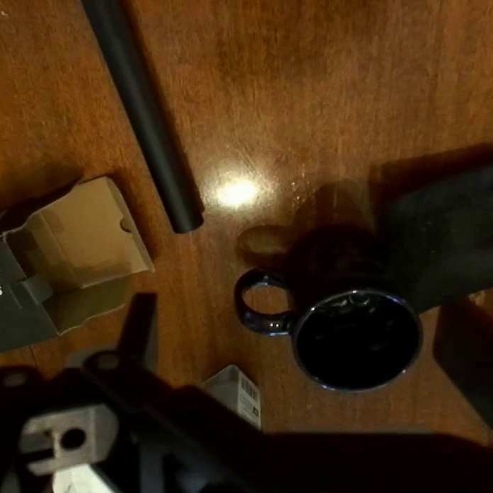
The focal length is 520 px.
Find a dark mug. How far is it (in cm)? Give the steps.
Pixel: (351, 326)
Edge pixels: (290, 249), (375, 387)
Apparent size = √((375 − 290)² + (387 − 249)²) = 162 px
True size ≈ 11.8 cm
Depth = focal length × true size ÷ apparent size = 520 × 11.8 ÷ 162 = 37.9 cm
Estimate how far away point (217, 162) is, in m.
0.39
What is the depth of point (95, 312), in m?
0.40
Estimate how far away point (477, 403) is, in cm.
13.6
